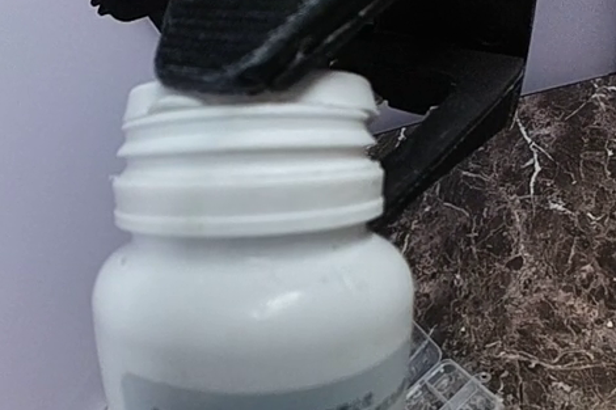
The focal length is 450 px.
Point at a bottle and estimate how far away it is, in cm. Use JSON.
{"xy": [254, 307], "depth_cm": 4.9}
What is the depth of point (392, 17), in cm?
11.8
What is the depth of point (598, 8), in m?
0.44
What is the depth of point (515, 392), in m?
0.27
